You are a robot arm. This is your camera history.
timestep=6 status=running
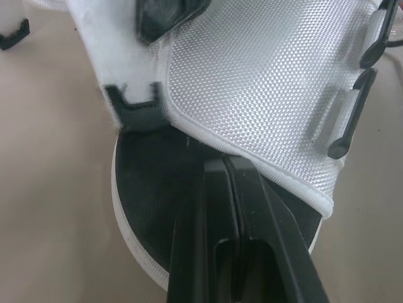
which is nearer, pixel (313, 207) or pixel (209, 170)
pixel (209, 170)
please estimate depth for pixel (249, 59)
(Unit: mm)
105
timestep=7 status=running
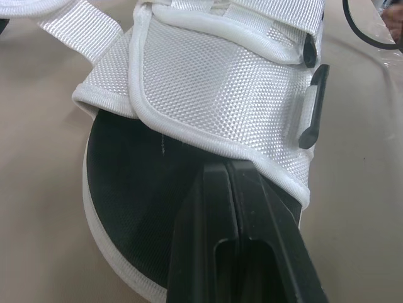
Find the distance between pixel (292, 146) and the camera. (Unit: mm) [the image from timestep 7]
103
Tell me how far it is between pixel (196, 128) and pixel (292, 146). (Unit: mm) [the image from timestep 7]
43
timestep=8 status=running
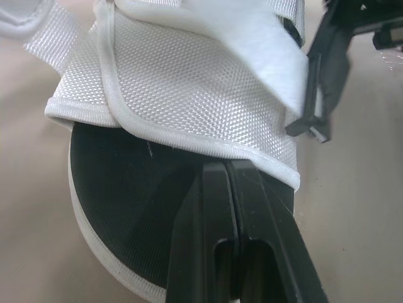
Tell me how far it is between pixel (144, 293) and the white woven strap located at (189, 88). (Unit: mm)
77
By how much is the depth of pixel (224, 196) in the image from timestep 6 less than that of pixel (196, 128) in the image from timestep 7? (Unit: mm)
22
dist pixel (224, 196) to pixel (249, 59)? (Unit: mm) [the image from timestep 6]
67
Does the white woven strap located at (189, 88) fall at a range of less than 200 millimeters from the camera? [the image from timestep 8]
yes
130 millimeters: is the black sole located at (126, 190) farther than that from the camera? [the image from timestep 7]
no
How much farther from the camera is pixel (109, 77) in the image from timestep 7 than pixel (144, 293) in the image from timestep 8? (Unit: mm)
27
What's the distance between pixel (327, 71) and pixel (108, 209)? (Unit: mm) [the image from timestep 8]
101
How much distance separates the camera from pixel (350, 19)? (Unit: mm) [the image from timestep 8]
111
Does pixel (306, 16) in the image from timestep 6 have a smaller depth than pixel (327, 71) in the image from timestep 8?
no
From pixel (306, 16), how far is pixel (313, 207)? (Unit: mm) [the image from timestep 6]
93
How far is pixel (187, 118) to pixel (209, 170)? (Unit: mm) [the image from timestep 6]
26
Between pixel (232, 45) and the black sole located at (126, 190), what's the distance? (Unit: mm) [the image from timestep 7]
72
